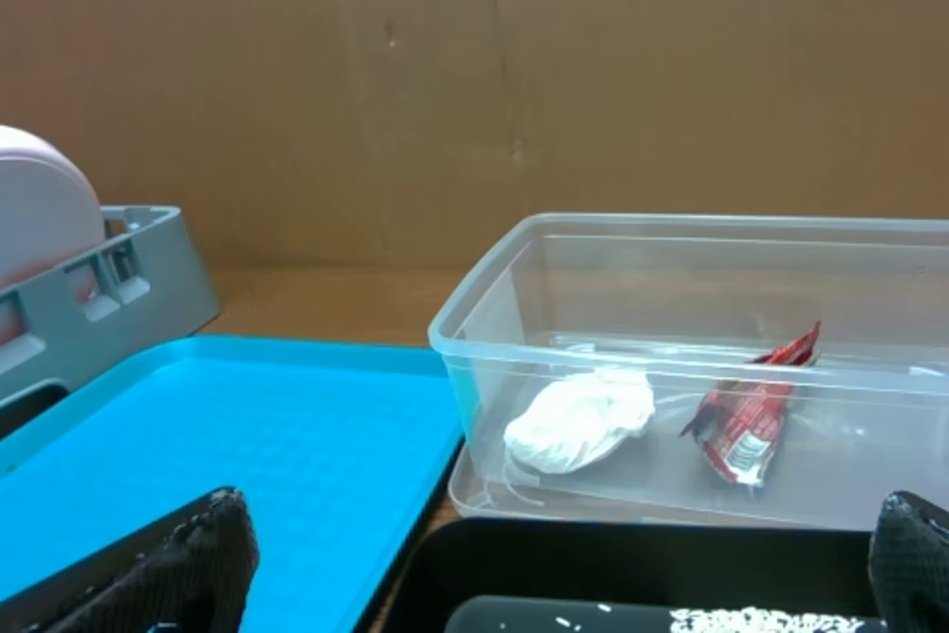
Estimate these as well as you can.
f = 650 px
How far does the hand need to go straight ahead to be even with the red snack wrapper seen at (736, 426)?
Approx. 17.7 centimeters.
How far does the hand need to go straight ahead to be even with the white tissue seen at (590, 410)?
Approx. 22.8 centimeters.
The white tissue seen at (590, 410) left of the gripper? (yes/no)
No
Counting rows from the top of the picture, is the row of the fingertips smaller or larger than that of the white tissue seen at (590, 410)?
The row number is larger for the fingertips.
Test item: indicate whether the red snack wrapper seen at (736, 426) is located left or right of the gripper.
The answer is right.
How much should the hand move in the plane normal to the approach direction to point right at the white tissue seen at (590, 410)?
It's 1.5 centimeters right and 14.1 centimeters down.
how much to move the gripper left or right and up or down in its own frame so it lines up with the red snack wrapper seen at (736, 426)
It's 8.1 centimeters right and 11.3 centimeters down.
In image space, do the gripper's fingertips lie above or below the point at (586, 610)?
The gripper's fingertips appear above the point at (586, 610) in the image.
